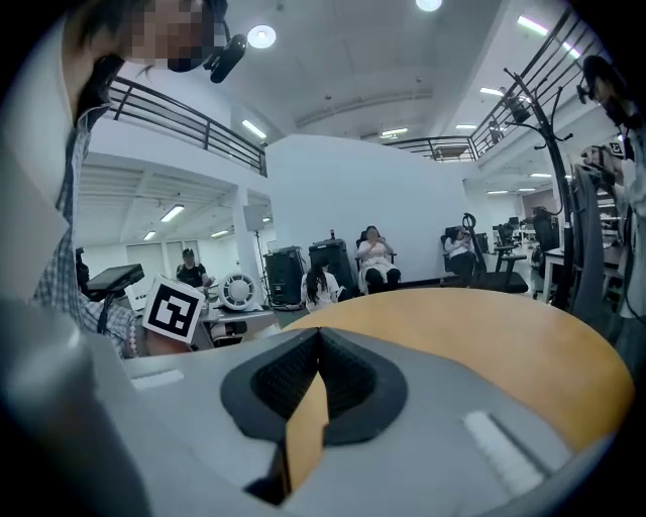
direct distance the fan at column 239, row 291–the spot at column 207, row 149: 270.1 centimeters
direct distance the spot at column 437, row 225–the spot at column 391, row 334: 240.1 centimeters
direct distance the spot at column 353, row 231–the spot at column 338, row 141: 158.0 centimeters
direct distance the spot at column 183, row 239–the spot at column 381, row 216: 582.3 centimeters
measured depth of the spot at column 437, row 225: 202.7 centimeters
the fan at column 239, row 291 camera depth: 21.2 centimeters
